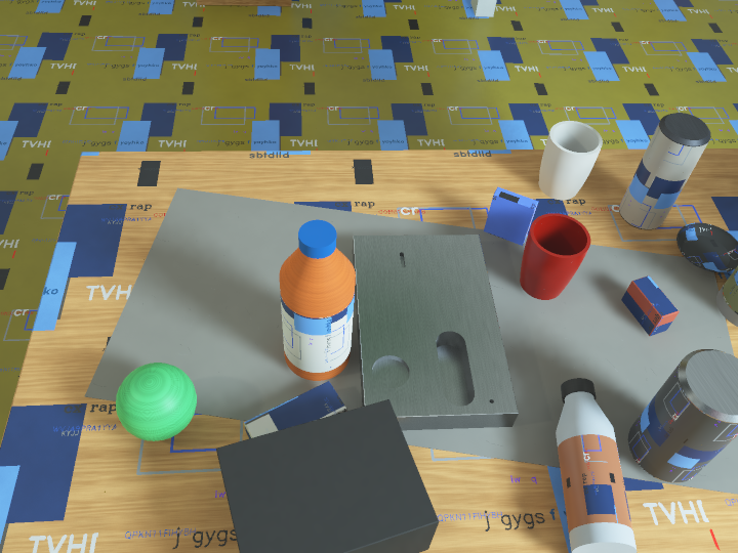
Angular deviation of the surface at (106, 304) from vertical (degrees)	90
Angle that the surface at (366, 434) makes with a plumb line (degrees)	90
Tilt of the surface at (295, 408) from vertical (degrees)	90
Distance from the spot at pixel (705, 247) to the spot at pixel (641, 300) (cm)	14.8
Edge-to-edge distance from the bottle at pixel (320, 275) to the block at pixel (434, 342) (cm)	0.8
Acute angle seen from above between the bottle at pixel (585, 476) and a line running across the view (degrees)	87
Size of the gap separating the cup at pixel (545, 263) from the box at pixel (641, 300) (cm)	5.7
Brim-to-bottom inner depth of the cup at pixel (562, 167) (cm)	7.2
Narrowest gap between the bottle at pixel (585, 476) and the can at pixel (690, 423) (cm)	2.2
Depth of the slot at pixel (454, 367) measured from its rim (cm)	2.4
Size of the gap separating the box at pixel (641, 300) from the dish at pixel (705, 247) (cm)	7.6
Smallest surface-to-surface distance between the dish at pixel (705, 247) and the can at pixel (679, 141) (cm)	2.0
